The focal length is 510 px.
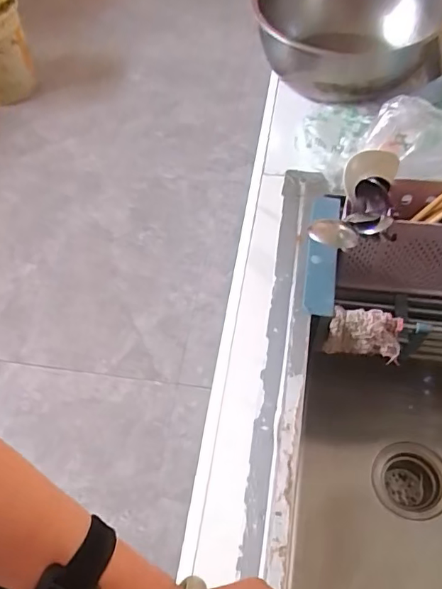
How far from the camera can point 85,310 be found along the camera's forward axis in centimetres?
163.4

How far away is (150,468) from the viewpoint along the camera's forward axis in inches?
51.23

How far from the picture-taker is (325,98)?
0.820 m

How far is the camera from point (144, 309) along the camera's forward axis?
1580 mm

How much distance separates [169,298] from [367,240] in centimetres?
100.6

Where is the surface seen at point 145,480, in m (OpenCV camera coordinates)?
(-0.196, 0.485, 1.282)

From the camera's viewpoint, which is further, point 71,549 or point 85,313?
point 85,313

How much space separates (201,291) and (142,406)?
0.407 meters

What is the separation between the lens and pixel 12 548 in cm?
27.8

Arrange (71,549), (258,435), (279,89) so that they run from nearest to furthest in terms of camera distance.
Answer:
(71,549), (258,435), (279,89)

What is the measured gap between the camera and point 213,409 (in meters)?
0.569

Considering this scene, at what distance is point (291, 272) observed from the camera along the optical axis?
0.656 metres

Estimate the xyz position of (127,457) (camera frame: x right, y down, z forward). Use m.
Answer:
(-0.251, 0.437, 1.324)

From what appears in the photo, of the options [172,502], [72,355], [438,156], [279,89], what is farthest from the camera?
[72,355]

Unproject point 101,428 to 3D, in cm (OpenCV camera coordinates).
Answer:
(-33.2, 37.5, 138.2)

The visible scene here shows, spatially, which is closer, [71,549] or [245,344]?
[71,549]

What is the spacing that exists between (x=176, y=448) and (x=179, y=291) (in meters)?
0.505

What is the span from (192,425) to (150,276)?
0.544 meters

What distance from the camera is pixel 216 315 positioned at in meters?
1.567

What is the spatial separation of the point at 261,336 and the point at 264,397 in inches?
3.12

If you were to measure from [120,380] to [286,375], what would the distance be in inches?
37.92

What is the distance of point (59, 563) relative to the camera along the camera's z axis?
28.5 centimetres

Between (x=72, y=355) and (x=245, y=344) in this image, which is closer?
(x=245, y=344)
